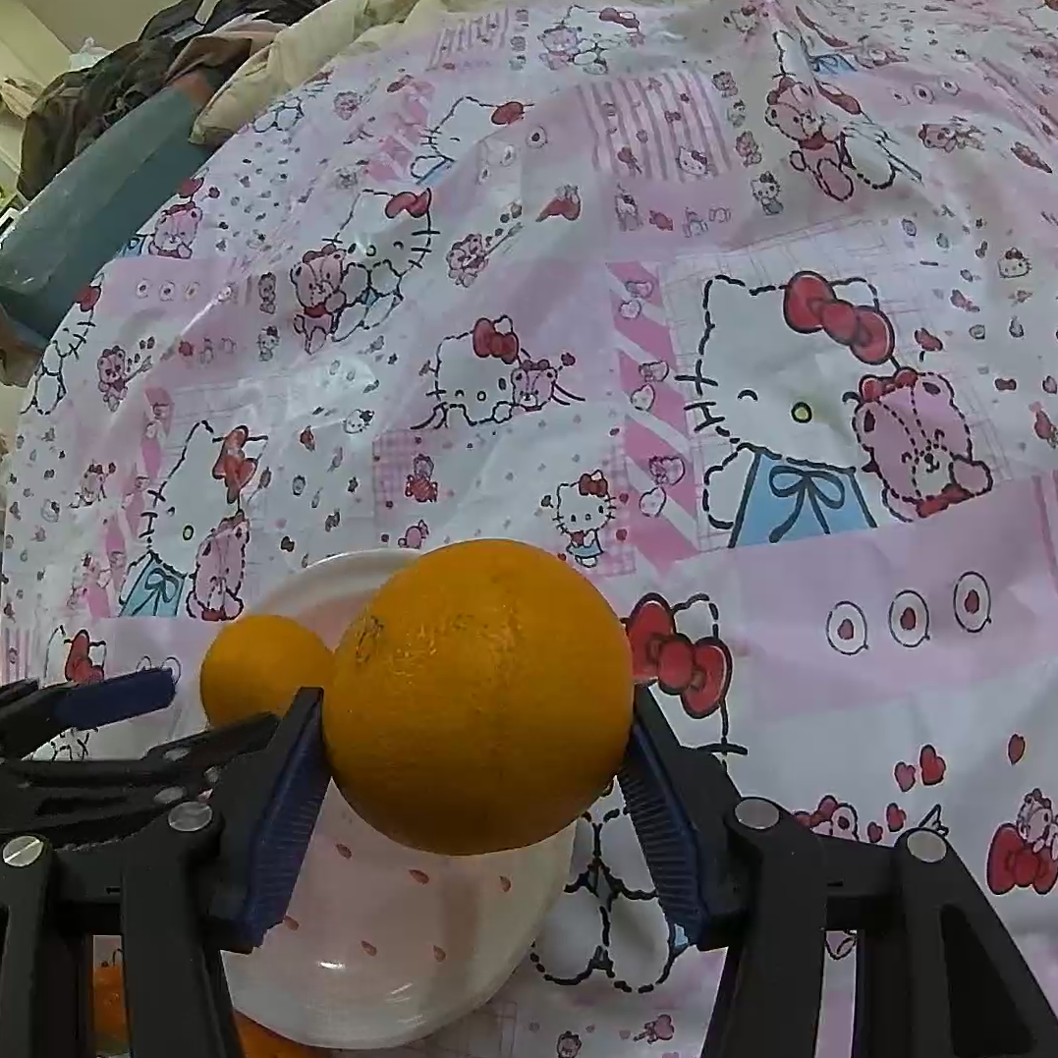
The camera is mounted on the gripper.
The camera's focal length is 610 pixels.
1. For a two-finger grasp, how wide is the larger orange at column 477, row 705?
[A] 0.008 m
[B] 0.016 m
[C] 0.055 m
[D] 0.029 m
[C]
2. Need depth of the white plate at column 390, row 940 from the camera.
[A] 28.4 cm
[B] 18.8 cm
[B]
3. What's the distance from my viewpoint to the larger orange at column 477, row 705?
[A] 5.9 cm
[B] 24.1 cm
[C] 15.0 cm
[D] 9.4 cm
[D]
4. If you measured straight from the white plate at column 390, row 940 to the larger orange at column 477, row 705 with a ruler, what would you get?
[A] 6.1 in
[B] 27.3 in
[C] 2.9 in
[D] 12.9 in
[A]
